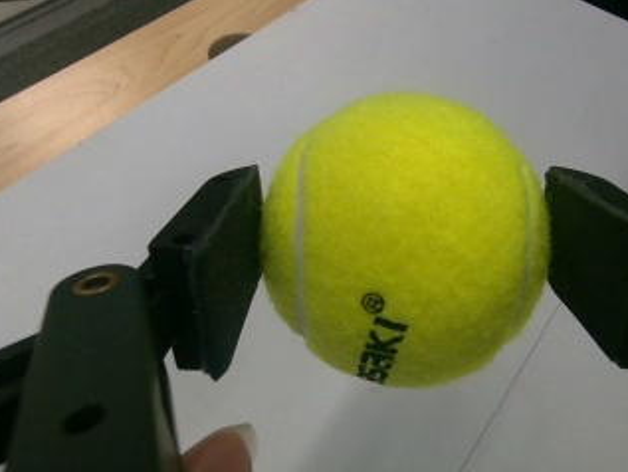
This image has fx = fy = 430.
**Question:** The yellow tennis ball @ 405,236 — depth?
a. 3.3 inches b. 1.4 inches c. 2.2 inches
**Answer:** a.

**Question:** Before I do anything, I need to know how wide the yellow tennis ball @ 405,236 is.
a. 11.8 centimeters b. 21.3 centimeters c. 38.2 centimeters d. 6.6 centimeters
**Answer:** d.

